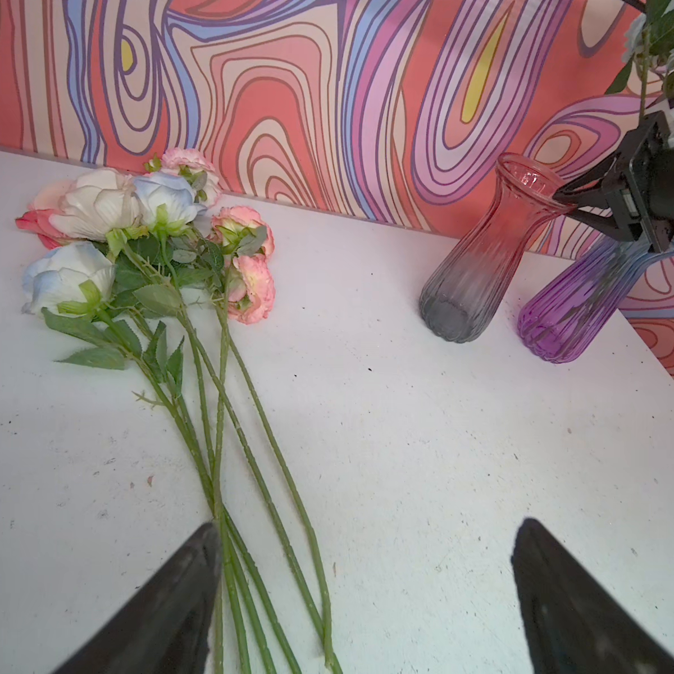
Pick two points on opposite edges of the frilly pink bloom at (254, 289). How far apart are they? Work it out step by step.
Real size ≈ 4.9 cm
Edge pixels: (227, 289), (274, 289)
Apparent size = 274 - 227 = 47 px
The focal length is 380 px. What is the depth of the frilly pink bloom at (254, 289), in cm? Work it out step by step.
Depth = focal length × real size / apparent size = 380 × 4.9 / 47 = 39.6 cm
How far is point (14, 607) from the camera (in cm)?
23.7
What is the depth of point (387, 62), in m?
0.535
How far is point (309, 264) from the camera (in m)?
0.537
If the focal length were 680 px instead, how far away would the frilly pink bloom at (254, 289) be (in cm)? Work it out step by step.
Depth = focal length × real size / apparent size = 680 × 4.9 / 47 = 70.9 cm
